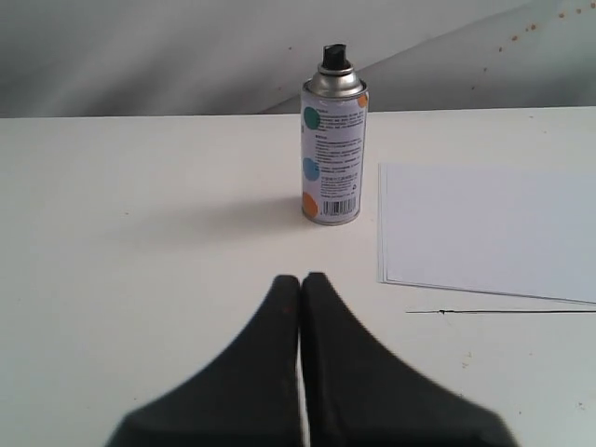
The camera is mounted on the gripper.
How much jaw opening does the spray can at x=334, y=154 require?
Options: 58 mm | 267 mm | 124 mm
58 mm
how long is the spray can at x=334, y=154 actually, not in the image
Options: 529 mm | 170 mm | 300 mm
170 mm
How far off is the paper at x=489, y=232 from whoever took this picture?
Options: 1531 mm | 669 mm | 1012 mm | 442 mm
442 mm
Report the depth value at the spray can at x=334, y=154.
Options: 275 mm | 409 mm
409 mm
